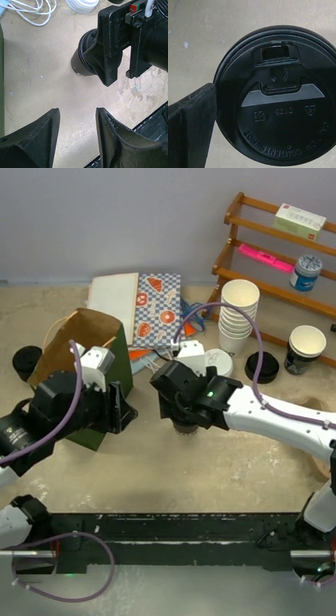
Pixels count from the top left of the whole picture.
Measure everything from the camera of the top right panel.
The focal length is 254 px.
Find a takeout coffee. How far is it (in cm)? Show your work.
Pixel: (285, 105)
Opposite edges: (278, 26), (290, 165)
Apparent size = sqrt((290 - 278)**2 + (165 - 26)**2) = 140 px
True size ~ 8.5 cm
Depth = focal length * true size / apparent size = 254 * 8.5 / 140 = 15.4 cm
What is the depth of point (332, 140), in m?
0.15
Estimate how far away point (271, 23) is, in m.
0.26
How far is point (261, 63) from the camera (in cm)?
14.4
